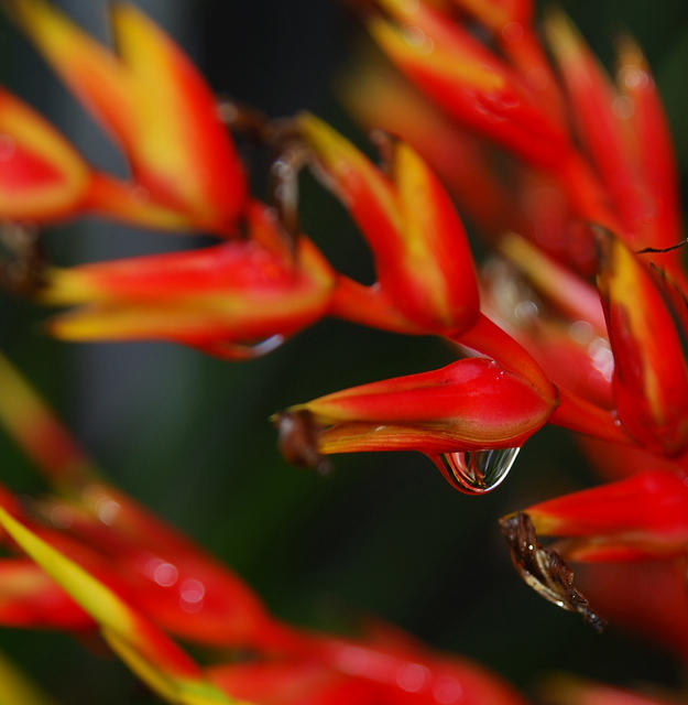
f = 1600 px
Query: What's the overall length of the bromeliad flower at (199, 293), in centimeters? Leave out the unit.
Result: 1.8
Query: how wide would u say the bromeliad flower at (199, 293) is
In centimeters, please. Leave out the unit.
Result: 0.6
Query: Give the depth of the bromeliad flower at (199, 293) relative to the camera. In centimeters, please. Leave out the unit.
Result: 9.8
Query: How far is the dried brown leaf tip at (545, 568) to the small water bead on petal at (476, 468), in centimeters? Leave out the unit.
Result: 0.9
